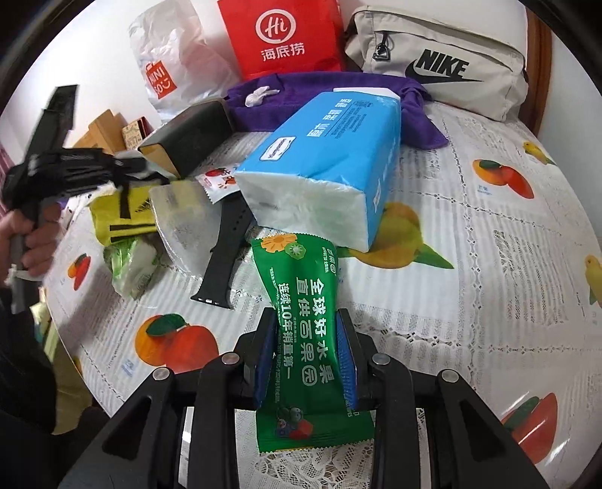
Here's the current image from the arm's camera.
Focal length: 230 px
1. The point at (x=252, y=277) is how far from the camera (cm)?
It's roughly 15.4 cm from the lens.
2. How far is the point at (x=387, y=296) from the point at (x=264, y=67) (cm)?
Around 52.0 cm.
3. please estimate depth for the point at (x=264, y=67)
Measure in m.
Close to 0.377 m.
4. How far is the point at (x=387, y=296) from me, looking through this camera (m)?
Roughly 0.131 m from the viewpoint.
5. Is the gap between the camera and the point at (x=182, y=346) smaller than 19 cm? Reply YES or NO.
YES
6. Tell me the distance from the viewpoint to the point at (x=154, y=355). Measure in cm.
13.0 cm.
